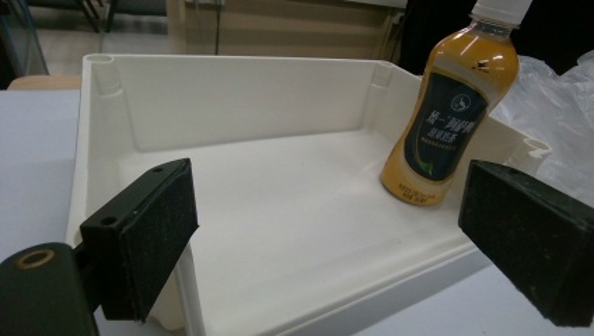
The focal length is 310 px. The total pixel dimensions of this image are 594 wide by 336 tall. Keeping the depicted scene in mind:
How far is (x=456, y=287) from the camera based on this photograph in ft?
0.68

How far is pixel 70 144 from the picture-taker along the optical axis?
0.878 feet

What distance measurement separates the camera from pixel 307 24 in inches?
63.38

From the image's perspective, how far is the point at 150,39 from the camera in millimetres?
2676

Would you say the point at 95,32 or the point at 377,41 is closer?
the point at 377,41

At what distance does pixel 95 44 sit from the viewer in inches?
94.99

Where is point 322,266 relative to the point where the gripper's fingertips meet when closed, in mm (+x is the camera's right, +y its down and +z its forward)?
(8, 59, 93)

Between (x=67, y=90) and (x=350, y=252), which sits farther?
(x=67, y=90)

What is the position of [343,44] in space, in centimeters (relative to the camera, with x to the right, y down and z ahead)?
(27.6, -73.2, 178.8)

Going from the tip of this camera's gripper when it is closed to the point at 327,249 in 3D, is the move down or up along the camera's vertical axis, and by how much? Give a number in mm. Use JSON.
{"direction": "down", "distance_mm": 51}

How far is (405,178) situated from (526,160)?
87mm

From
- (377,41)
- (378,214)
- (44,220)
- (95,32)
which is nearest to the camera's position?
(44,220)

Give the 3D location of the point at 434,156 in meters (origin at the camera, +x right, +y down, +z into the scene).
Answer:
(0.112, -0.010, 0.246)

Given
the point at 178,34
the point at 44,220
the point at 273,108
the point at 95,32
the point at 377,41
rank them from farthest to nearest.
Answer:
the point at 95,32, the point at 377,41, the point at 178,34, the point at 273,108, the point at 44,220

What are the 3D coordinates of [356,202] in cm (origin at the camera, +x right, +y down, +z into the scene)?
(5.1, 3.0, 26.3)

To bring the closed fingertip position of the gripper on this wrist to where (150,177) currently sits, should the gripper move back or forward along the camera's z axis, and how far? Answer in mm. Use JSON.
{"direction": "back", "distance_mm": 29}

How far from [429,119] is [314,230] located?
12.5 cm

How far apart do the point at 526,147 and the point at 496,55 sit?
0.248 feet

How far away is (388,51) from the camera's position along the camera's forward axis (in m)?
1.90

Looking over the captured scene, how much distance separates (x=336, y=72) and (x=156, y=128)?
0.609 ft

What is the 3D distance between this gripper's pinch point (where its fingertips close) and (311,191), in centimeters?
15.4

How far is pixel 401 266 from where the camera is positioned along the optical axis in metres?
0.21

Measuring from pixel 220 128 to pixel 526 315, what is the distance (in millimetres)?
277

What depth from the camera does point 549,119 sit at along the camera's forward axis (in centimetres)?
28.5

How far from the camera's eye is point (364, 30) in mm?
1787

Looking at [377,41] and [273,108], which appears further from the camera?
[377,41]

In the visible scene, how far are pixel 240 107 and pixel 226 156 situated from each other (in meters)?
0.05
